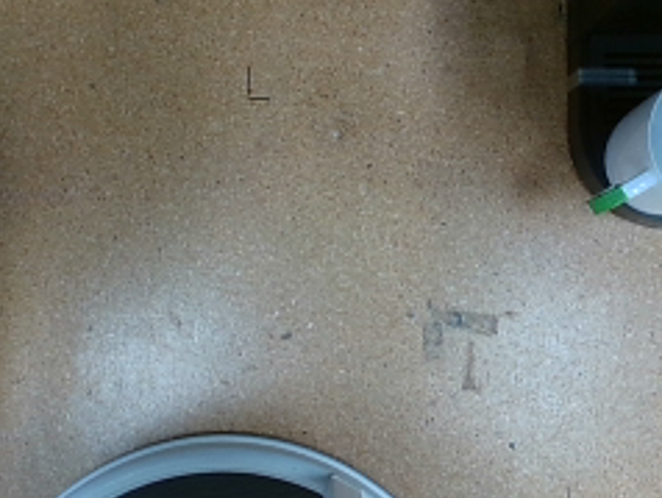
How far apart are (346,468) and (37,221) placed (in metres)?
0.24

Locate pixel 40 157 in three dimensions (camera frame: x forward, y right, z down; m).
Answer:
(0.521, -0.177, -0.056)

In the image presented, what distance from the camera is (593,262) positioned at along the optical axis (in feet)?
1.68

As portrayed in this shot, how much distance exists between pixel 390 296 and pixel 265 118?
13.3 centimetres

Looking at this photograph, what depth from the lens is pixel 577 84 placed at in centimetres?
49.4

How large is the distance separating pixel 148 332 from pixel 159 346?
11 mm

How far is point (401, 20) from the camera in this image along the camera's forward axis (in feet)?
1.70

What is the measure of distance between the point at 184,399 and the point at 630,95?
31.6 centimetres

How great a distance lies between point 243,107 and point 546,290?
0.705 feet

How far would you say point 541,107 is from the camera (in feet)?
1.69

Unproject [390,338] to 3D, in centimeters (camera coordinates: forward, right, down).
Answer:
(51.5, 3.6, 5.4)

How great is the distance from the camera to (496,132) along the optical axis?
516 mm

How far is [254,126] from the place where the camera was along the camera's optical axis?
0.52 m

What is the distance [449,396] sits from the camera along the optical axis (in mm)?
513

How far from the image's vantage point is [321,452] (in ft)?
1.68

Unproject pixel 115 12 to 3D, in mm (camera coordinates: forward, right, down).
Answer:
(522, -132, -144)

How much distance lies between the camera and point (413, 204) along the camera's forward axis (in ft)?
1.69

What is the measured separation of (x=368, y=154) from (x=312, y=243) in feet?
0.21
